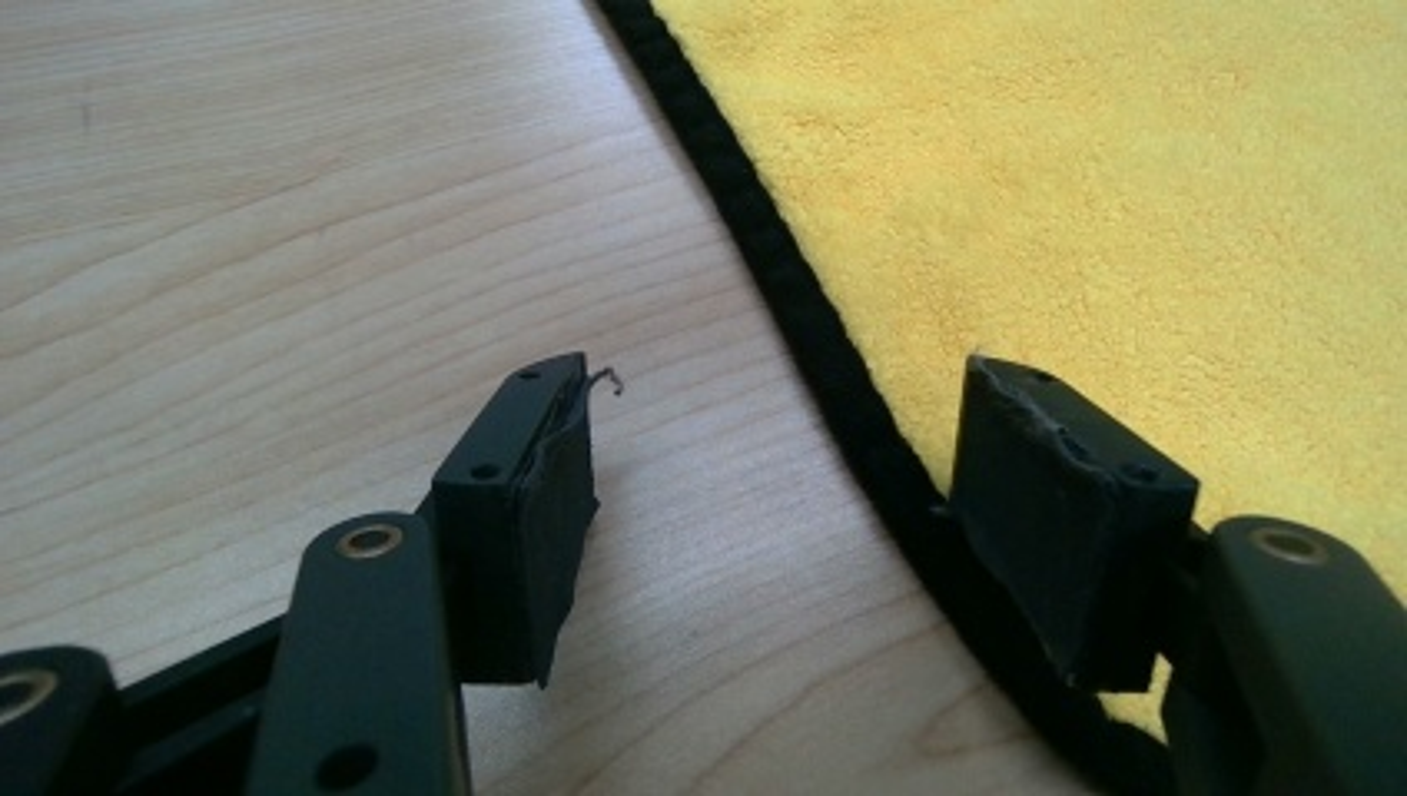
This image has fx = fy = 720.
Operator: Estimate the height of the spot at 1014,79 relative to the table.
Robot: Its height is 0.0 inches.
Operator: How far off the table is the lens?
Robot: It's 4.1 inches up.
